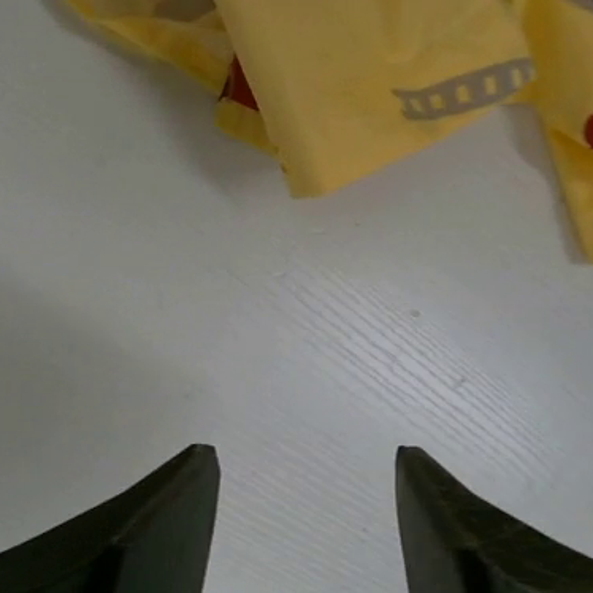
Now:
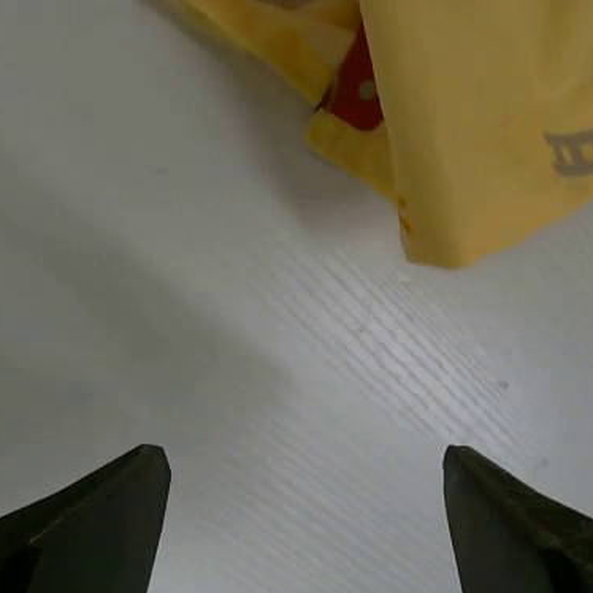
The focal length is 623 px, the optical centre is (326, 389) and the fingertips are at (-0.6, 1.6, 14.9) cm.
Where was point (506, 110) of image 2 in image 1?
[353, 75]
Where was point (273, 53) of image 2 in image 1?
[175, 56]
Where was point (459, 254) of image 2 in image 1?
[322, 184]
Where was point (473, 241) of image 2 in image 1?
[333, 175]
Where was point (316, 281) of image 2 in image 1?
[242, 240]
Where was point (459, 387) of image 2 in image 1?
[375, 318]
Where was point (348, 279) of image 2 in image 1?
[269, 237]
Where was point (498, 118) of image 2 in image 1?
[346, 81]
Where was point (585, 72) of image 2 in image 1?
[424, 40]
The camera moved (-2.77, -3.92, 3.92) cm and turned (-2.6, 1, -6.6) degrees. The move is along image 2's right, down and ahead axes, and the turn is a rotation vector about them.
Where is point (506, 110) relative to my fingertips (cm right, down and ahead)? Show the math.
In image 1: (353, 75)
Lens distortion: small
Corrected for the turn = (353, 75) rotated by (2.6, -1, 6.6) degrees = (381, 44)
Disparity in x = 381 - 506 = -125 px
Pixels from centre = 381 - 326 = 55 px
Depth = (focal length * move right - pixels from centre * move ahead) / disparity = (623 * (-2.77) - 55 * 3.92) / (-125) = (-1725.71 - 215.6) / (-125) = -1941.31 / (-125) = 15.5 cm
Right of the camera = (x - centre x) * depth / focal length = (506 - 326) * 15.5 / 623 = 4.5 cm
Down from the camera = (y - centre y) * depth / focal length = (110 - 389) * 15.5 / 623 = -6.9 cm
Offset = (right, down, depth) - fingertips = (4.5, -6.9, 15.5) - (-0.6, 1.6, 14.9) = (5.1, -8.5, 0.6) cm
Would closing now pinch that exact spot? no
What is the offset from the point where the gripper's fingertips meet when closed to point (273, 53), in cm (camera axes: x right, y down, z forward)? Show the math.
In image 1: (175, 56)
Lens distortion: small
Corrected for the turn = (175, 56) rotated by (2.6, -1, 6.6) degrees = (201, 1)
Disparity in x = 201 - 273 = -72 px
Pixels from centre = 201 - 326 = -125 px
Depth = (focal length * move right - pixels from centre * move ahead) / disparity = (623 * (-2.77) - (-125) * 3.92) / (-72) = (-1725.71 - (-490)) / (-72) = -1235.71 / (-72) = 17.2 cm
Right of the camera = (x - centre x) * depth / focal length = (273 - 326) * 17.2 / 623 = -1.5 cm
Down from the camera = (y - centre y) * depth / focal length = (53 - 389) * 17.2 / 623 = -9.3 cm
Offset = (right, down, depth) - fingertips = (-1.5, -9.3, 17.2) - (-0.6, 1.6, 14.9) = (-0.9, -10.9, 2.3) cm
Would closing now pinch that exact spot? no
